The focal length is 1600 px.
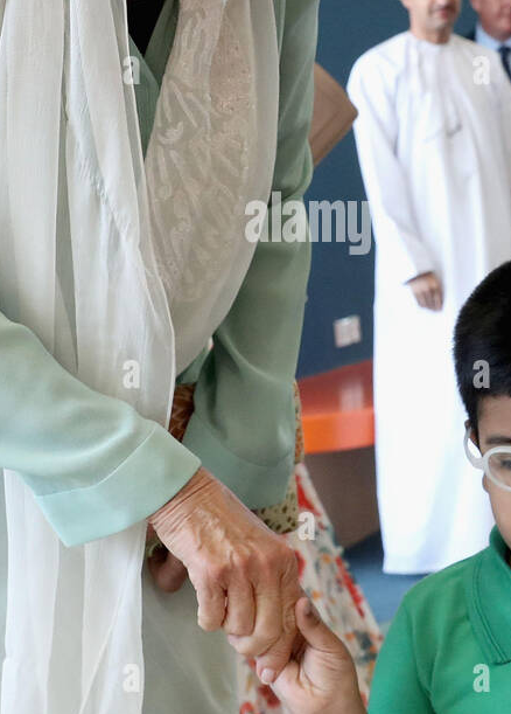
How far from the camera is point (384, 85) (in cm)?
493

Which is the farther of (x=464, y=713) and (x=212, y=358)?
(x=212, y=358)

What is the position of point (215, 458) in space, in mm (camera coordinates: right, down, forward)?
(-36, 91, 1449)

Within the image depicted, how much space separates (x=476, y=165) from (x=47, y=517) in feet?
12.4

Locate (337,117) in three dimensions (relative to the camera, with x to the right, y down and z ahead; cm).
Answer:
(15, -44, 289)

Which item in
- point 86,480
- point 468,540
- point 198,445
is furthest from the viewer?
point 468,540

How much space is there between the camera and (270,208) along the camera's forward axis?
1.51 metres

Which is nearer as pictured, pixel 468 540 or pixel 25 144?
pixel 25 144

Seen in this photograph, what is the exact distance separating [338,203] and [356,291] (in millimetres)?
330

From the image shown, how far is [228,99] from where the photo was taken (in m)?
1.40

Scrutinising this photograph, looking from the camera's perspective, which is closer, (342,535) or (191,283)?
(191,283)

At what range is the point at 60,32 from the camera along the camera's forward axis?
4.18 feet

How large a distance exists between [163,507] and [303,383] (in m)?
4.06

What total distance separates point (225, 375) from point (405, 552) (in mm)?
3592

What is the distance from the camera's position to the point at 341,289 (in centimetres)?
564

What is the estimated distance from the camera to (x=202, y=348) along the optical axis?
142cm

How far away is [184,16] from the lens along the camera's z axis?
1.36 metres

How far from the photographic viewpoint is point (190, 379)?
1.47 metres

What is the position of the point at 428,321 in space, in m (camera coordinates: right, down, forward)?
(0.53, -0.11, 4.91)

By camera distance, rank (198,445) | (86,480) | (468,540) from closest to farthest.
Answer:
(86,480) < (198,445) < (468,540)

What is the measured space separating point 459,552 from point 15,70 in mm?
3749

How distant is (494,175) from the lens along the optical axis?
4.91 metres

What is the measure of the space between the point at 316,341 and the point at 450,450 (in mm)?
746
